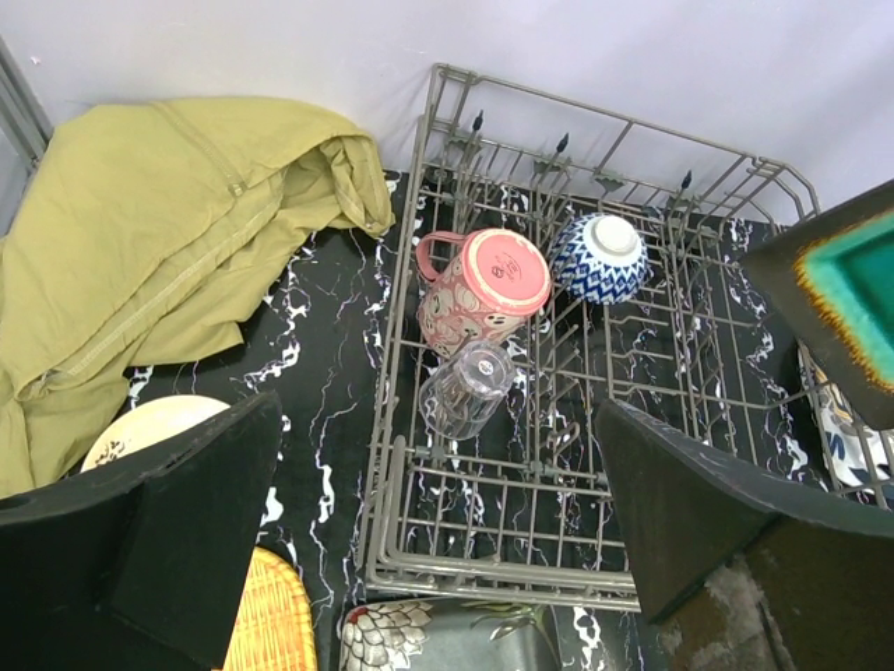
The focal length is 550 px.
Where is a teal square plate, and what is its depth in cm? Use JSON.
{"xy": [824, 271], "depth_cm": 33.6}
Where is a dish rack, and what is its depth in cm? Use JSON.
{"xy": [500, 516], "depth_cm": 53.6}
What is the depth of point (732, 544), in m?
0.081
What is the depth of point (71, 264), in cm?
49.2
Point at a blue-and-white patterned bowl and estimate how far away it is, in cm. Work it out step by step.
Pixel: (597, 255)
Endpoints: (597, 214), (597, 302)
Size in the image = 302 - 214 = 88 px
Physical size ~ 9.9 cm
Distance = focal length * physical size / size in the image = 550 * 9.9 / 88 = 61.9 cm
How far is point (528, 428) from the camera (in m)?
0.580
